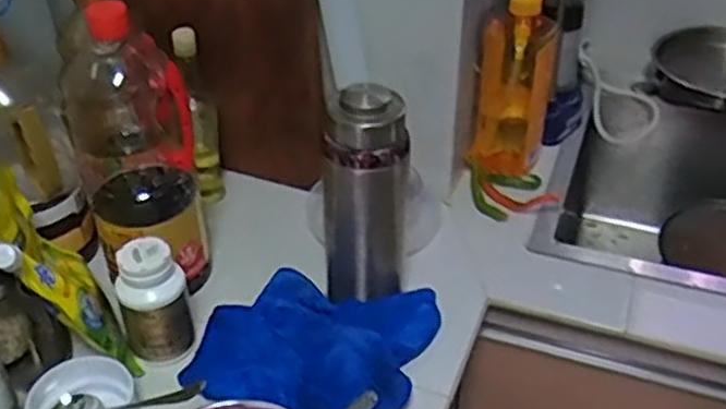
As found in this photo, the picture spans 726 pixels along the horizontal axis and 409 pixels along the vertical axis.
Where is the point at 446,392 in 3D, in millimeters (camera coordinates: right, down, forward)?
(77, 173, 728)

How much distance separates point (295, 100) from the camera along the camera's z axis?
34.21 inches

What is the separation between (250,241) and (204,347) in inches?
10.34

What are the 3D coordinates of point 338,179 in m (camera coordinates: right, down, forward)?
(-0.022, -0.022, 0.704)

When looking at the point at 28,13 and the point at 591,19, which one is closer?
the point at 28,13

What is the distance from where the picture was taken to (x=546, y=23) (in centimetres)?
91.2

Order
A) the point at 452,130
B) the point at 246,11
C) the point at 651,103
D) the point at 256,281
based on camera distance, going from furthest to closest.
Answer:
the point at 651,103
the point at 256,281
the point at 452,130
the point at 246,11

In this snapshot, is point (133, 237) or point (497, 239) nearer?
point (133, 237)

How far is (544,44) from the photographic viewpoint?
0.935 meters

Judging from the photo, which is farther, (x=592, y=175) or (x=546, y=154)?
(x=592, y=175)

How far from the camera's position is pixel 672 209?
3.889ft

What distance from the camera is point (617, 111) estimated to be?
3.710 ft

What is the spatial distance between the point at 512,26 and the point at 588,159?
34.3 centimetres

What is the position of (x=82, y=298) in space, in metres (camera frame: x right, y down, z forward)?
(-0.250, 0.084, 0.696)

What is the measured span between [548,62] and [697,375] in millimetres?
394

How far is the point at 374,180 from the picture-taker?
2.318 ft

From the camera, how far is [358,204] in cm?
71.7

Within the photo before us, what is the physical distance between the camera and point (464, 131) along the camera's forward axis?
0.941 m

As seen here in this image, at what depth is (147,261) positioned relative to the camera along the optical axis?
69.2cm

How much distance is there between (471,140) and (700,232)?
0.444m

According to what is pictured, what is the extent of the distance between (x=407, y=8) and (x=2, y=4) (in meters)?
0.403

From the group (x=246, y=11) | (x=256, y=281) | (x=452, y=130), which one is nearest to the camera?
(x=246, y=11)

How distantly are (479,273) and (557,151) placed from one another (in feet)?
0.851
